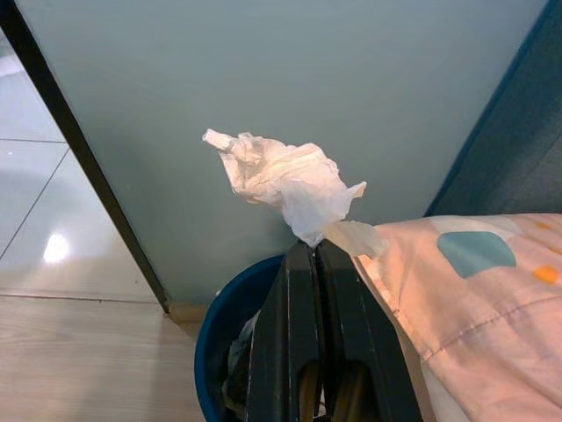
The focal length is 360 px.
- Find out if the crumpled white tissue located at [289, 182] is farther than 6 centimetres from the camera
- yes
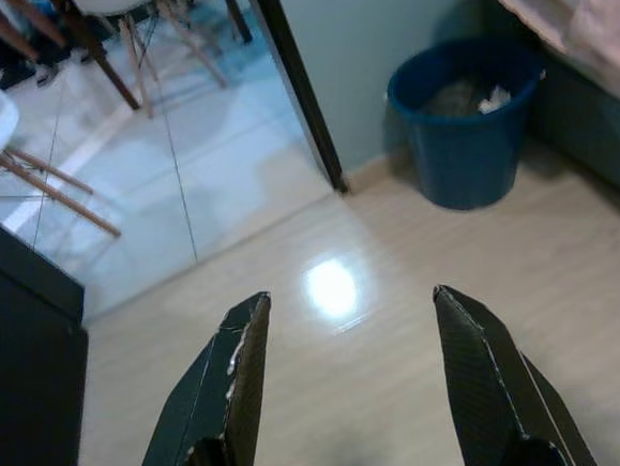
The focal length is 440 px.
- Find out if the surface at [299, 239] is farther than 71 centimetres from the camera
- yes
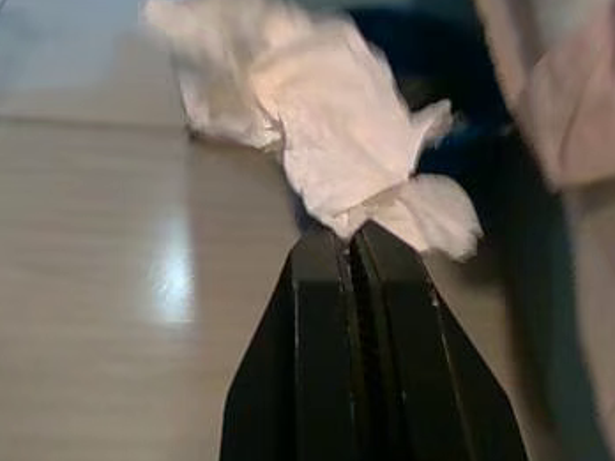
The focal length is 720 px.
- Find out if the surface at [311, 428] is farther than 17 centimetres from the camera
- no
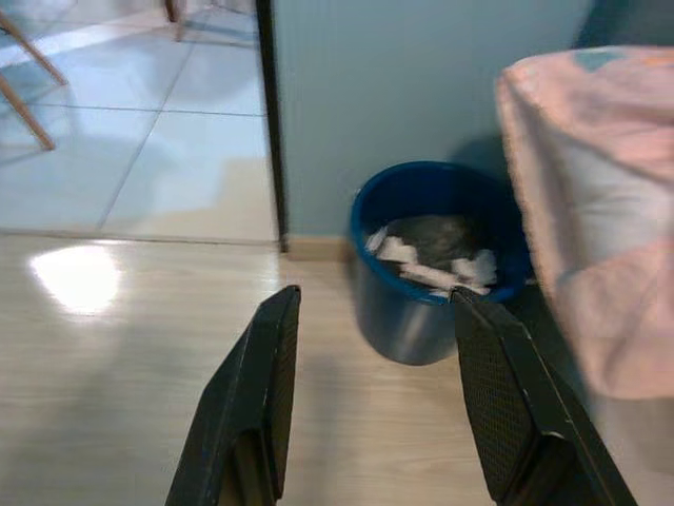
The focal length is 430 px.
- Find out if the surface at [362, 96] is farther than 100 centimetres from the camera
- no
